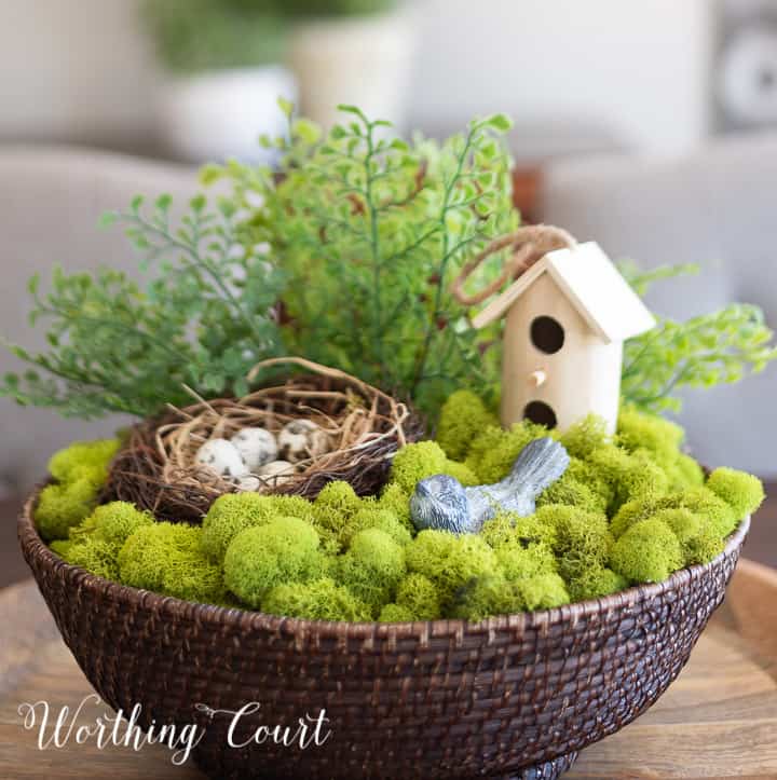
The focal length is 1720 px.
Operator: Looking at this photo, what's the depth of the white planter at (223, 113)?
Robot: around 76.1 inches
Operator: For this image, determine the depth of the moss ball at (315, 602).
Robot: around 28.4 inches
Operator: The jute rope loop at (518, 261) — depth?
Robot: around 34.9 inches
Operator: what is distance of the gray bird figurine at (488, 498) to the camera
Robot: around 31.1 inches
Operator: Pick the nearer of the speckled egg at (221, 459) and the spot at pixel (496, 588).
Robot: the spot at pixel (496, 588)
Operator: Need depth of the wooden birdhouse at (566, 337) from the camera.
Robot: around 34.1 inches
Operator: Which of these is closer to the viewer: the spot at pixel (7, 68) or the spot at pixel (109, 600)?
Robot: the spot at pixel (109, 600)
